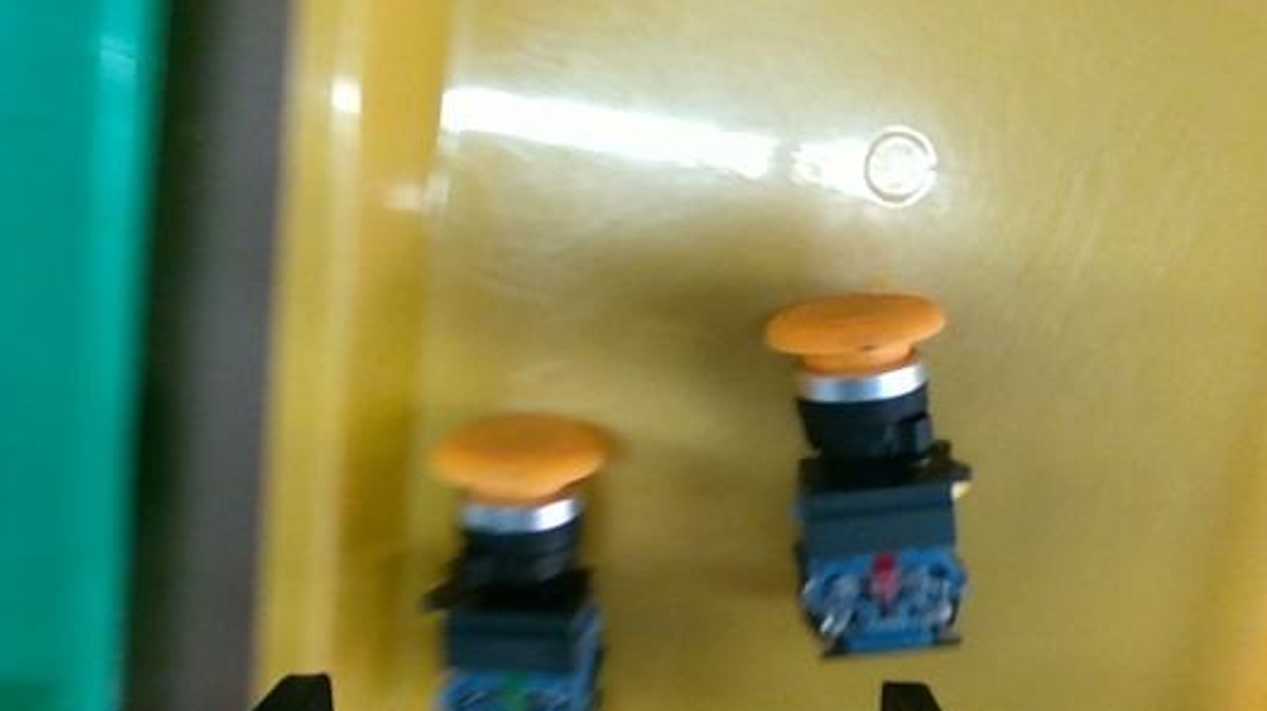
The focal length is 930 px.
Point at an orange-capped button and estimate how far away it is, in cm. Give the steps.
Pixel: (849, 332)
Edges: (765, 335), (931, 335)
Size in pixels = 931 − 765 = 166 px
Real size ≈ 3.7 cm
Distance from the camera = focal length × real size ÷ size in pixels = 930 × 3.7 ÷ 166 = 20.7 cm
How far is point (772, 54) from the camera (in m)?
0.21
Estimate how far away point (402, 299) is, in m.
0.22
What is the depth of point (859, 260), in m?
0.22
